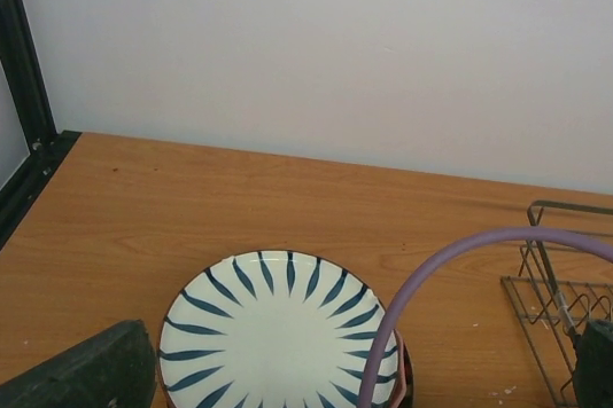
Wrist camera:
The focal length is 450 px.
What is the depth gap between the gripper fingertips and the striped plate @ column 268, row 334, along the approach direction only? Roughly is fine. 0.23 m
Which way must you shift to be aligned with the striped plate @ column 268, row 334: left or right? Left
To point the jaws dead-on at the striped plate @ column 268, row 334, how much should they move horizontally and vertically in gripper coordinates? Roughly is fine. Left: 0.08 m; down: 0.21 m
